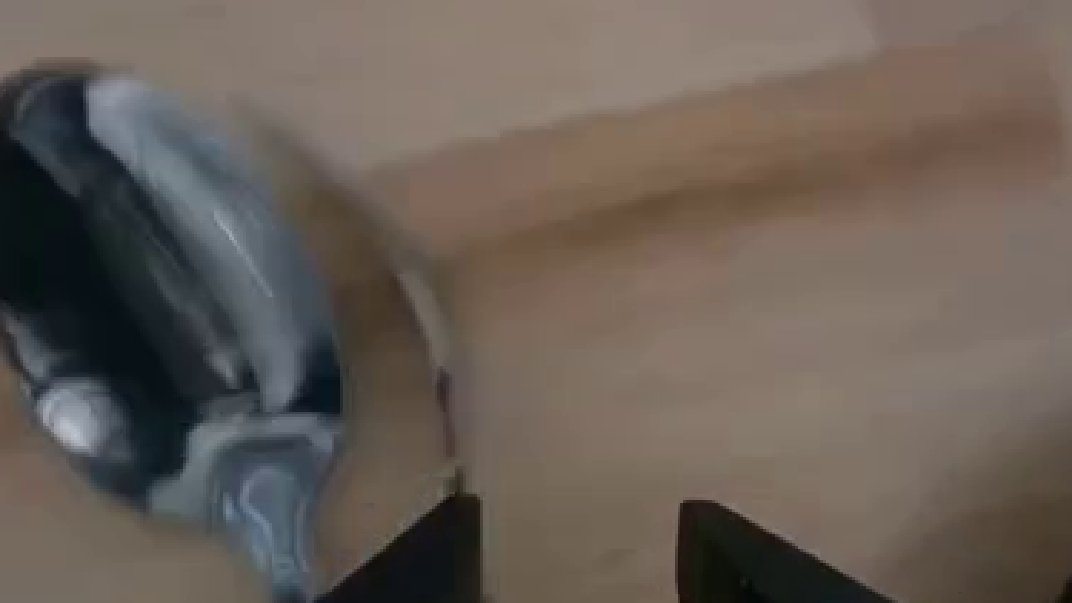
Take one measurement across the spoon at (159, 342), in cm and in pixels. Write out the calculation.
Physical span ≈ 4.2 cm
Edge pixels: (29, 405), (315, 267)
Span in the image = √((315 - 29)² + (405 - 267)²) = 318 px
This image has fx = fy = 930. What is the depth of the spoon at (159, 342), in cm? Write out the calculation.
Depth = focal length × physical span / span in the image = 930 × 4.2 / 318 = 12.3 cm
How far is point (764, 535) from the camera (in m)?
0.094
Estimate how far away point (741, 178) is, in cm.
13.6
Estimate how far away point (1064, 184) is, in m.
0.141
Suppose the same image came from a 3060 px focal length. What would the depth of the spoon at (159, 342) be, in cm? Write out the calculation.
Depth = focal length × physical span / span in the image = 3060 × 4.2 / 318 = 40.4 cm
